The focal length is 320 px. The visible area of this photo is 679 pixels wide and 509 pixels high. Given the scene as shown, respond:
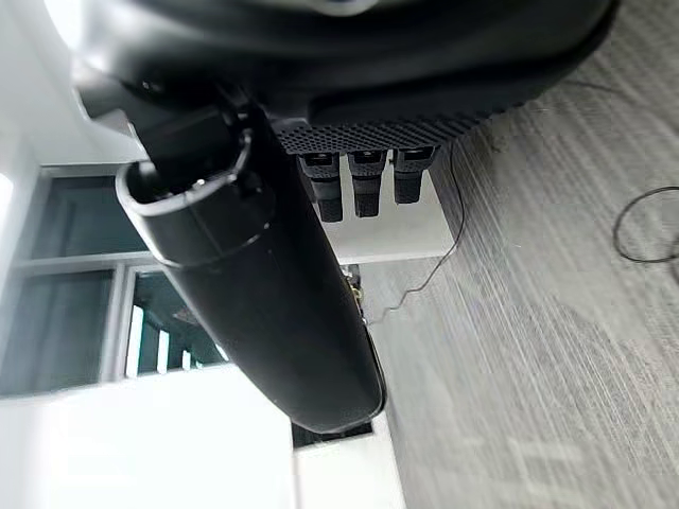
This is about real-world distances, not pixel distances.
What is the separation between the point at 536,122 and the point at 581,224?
317 millimetres

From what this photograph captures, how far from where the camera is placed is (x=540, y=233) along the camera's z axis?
0.92 metres

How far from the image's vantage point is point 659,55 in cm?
59.7

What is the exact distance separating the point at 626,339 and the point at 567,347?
0.533ft

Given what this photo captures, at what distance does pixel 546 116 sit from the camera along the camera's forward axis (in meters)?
0.86

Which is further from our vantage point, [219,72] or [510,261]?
[510,261]

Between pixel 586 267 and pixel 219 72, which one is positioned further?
pixel 586 267

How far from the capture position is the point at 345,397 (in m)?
0.08

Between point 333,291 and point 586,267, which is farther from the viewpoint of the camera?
point 586,267

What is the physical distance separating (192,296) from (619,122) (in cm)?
93.7

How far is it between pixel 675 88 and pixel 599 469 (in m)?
0.87

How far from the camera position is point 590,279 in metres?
0.78

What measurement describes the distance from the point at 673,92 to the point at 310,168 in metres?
0.82

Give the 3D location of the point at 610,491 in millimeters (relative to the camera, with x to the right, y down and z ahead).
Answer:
(660, 561, 768)

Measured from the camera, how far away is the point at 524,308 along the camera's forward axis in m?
1.00

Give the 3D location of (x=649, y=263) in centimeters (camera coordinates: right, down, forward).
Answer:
(63.7, 0.3, 65.7)

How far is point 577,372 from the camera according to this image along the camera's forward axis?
839 millimetres

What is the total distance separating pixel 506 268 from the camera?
105.9 cm

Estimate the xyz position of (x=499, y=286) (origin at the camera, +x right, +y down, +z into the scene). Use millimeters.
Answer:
(547, 84, 1100)

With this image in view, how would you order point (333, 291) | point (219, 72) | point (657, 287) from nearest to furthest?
point (219, 72), point (333, 291), point (657, 287)

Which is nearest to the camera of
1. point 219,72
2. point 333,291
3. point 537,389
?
point 219,72

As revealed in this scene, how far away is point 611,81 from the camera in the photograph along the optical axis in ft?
2.27
